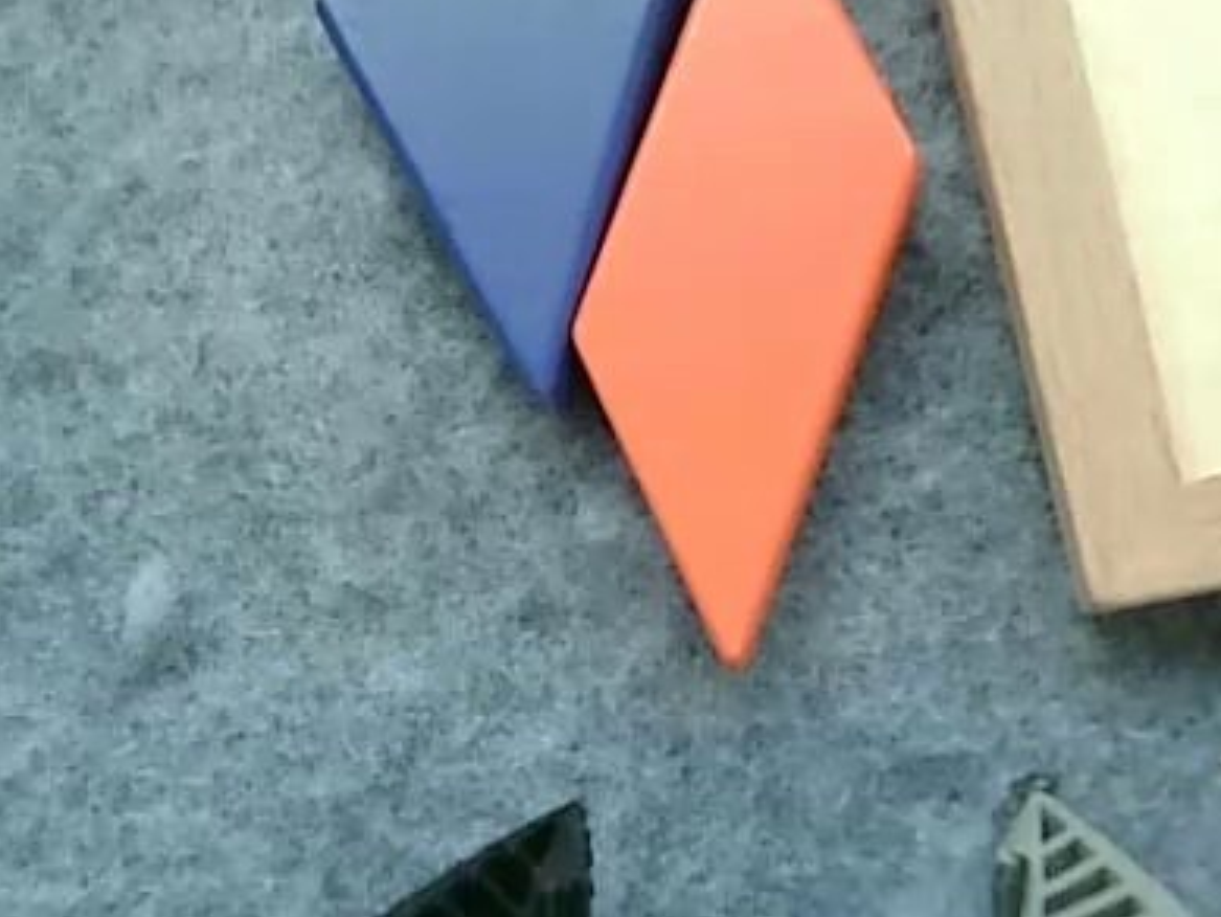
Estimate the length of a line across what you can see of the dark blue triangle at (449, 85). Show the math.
Actual span ≈ 2.9 cm
Edges: (341, 51), (634, 144)
Apparent span = √((634 − 341)² + (144 − 51)²) = 307 px
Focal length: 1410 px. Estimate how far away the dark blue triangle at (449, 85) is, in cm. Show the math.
Depth = focal length × actual span / apparent span = 1410 × 2.9 / 307 = 13.3 cm
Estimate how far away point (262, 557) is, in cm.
14.0
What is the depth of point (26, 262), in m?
0.147
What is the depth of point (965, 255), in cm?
13.1
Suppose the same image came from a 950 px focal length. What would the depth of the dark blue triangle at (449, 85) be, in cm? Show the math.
Depth = focal length × actual span / apparent span = 950 × 2.9 / 307 = 9.0 cm
